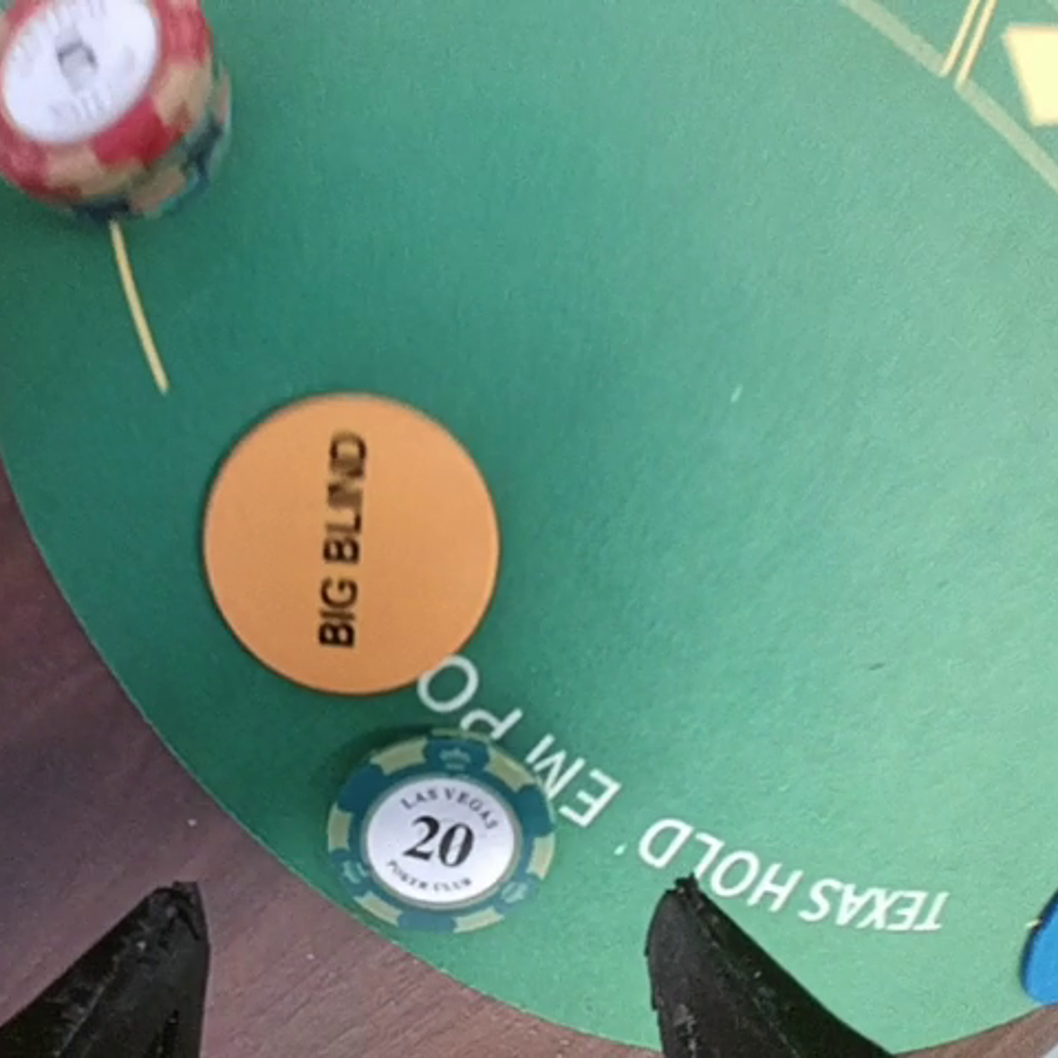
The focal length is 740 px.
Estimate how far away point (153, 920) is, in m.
0.080
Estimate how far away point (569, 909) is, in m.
0.131
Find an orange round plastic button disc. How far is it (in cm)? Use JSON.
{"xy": [351, 519], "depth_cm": 12.0}
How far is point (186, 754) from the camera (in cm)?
12.9
